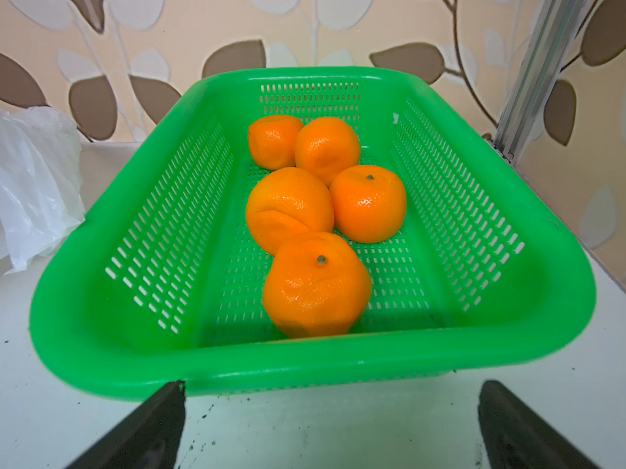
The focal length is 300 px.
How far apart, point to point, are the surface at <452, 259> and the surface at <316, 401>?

14.4 centimetres

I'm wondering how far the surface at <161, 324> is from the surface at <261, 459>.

9.6 centimetres

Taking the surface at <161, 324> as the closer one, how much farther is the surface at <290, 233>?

4.6 centimetres

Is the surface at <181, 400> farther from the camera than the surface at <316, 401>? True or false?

false

